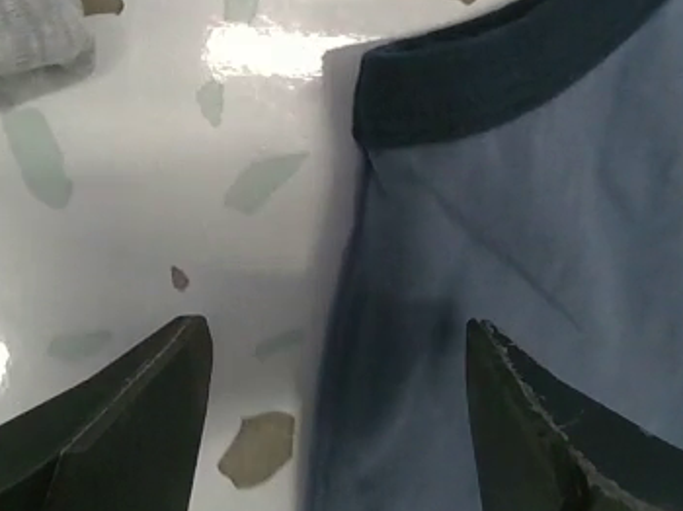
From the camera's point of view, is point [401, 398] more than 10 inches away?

no

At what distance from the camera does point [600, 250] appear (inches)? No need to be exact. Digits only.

7

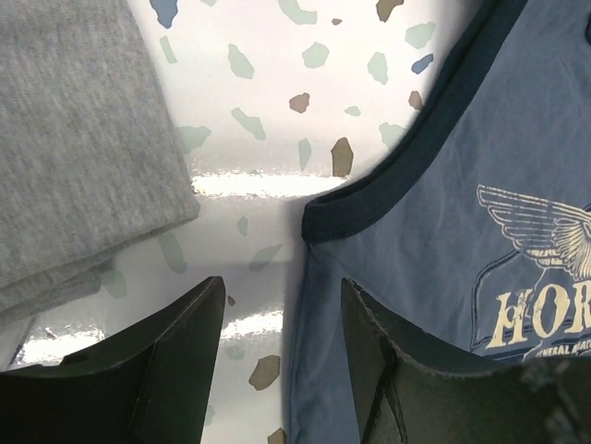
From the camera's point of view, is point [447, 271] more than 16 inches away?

no

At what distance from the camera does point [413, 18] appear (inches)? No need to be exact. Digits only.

7

